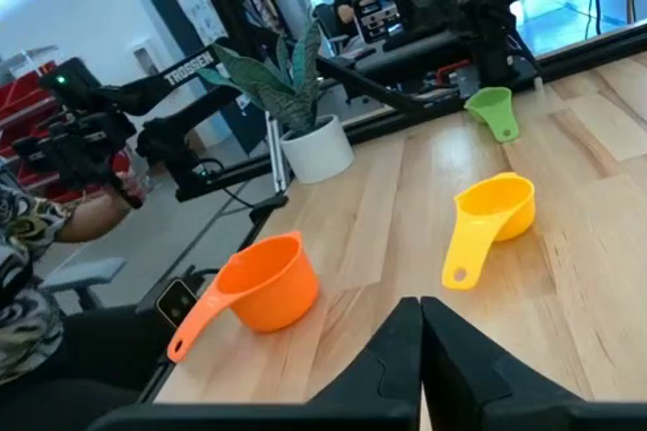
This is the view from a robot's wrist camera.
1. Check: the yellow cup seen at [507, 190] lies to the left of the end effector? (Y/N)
N
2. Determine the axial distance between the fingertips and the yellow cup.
Around 0.279 metres
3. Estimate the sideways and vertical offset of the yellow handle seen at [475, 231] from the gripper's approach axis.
Right: 0.062 metres, then down: 0.055 metres
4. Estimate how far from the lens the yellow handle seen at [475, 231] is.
Around 0.336 metres
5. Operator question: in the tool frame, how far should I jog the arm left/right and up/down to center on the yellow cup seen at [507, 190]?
Right: 0.102 metres, then down: 0.037 metres
